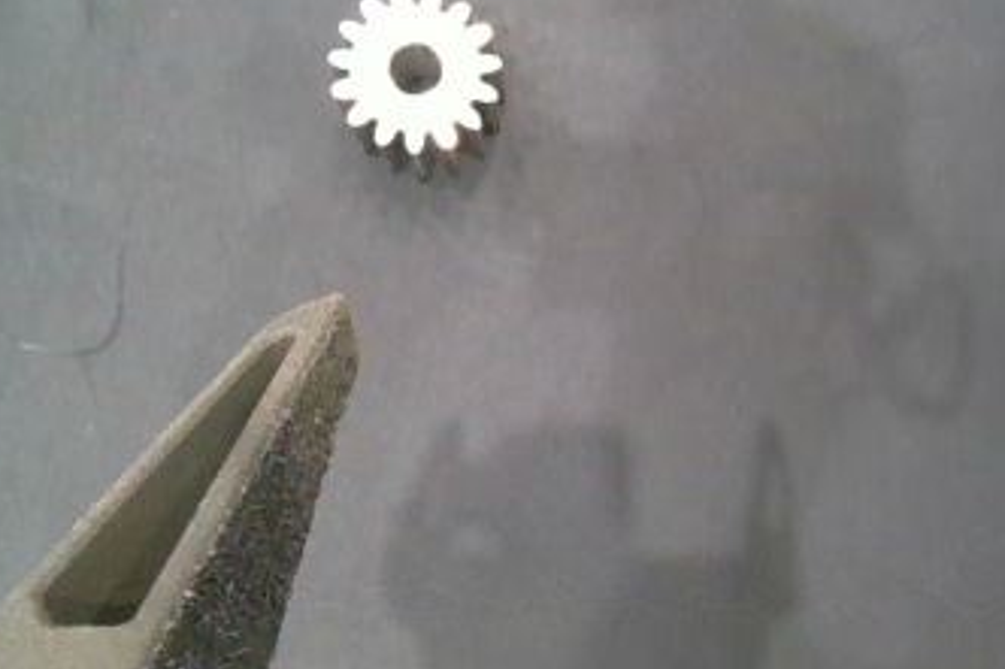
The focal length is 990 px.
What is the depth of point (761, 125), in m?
0.333
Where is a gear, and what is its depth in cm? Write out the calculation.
Location: (419, 92)
Edge pixels: (342, 111), (488, 52)
Size in the image = sqrt((488 - 342)^2 + (111 - 52)^2) = 157 px
True size ≈ 4.7 cm
Distance = focal length * true size / size in the image = 990 * 4.7 / 157 = 29.6 cm
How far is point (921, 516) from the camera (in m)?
0.334
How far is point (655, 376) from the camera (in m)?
0.326
